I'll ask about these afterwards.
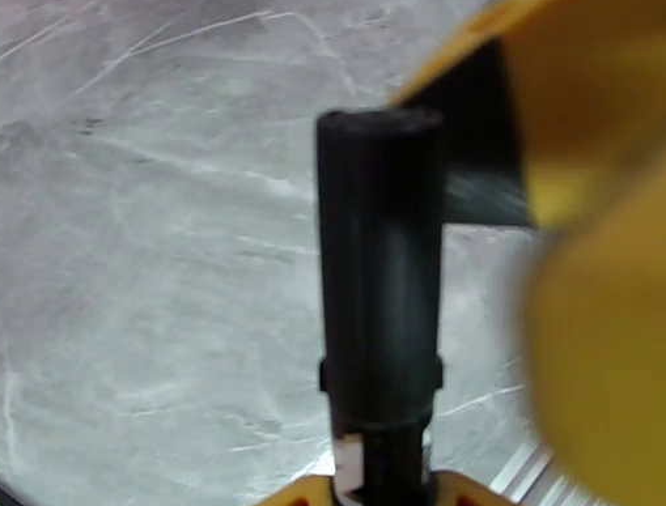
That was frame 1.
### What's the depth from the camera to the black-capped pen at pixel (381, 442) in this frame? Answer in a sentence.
The black-capped pen at pixel (381, 442) is at a depth of 6.9 cm.

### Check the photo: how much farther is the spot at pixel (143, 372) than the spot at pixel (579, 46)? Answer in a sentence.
The spot at pixel (143, 372) sits deeper in the scene than the spot at pixel (579, 46), by 14.9 cm.

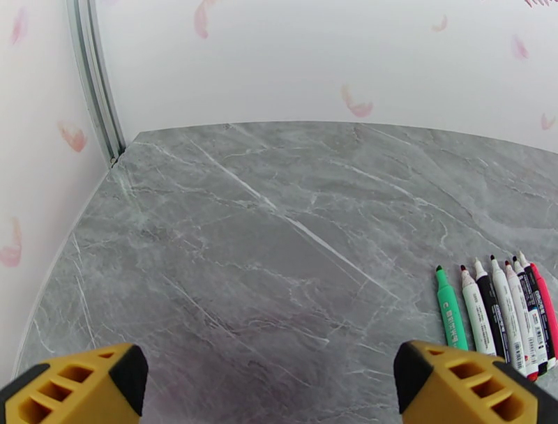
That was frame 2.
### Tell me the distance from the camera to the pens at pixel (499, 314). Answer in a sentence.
Relative to the camera, the pens at pixel (499, 314) sit at a depth of 17.3 cm.

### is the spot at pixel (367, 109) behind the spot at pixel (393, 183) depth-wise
Yes

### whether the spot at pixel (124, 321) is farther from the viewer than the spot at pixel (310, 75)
No

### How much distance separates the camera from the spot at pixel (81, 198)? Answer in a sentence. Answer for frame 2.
From the look of it, the spot at pixel (81, 198) is 35.9 cm from the camera.

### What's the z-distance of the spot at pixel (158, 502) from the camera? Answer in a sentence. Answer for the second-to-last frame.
The distance between the lens and the spot at pixel (158, 502) is 20.9 cm.

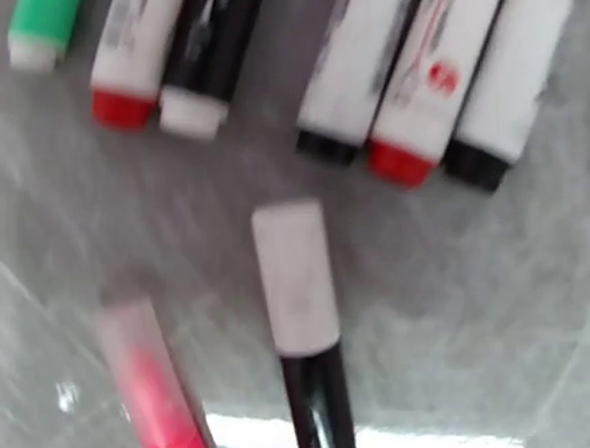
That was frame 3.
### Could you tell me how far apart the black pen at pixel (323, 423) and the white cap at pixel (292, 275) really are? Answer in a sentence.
As the crow flies, the black pen at pixel (323, 423) to the white cap at pixel (292, 275) is 3.5 cm.

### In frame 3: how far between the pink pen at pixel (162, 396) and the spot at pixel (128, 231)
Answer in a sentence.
Going straight from the pink pen at pixel (162, 396) to the spot at pixel (128, 231) covers 4.0 cm.

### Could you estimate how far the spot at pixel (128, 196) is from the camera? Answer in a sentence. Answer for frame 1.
From the lens, the spot at pixel (128, 196) is about 23.0 cm away.

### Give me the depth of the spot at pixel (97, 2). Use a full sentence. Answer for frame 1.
The distance from the camera to the spot at pixel (97, 2) comes out to 23.5 cm.

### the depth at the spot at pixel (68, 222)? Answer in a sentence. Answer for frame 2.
The camera sees the spot at pixel (68, 222) at a depth of 32.6 cm.

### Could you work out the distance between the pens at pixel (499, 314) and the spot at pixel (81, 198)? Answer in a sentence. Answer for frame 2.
The straight-line distance between the pens at pixel (499, 314) and the spot at pixel (81, 198) is 51.4 cm.

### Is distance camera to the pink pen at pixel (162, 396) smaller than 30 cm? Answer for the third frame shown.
Yes

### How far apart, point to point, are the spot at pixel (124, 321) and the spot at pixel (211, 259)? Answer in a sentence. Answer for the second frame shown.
The Euclidean distance from the spot at pixel (124, 321) to the spot at pixel (211, 259) measures 9.4 cm.

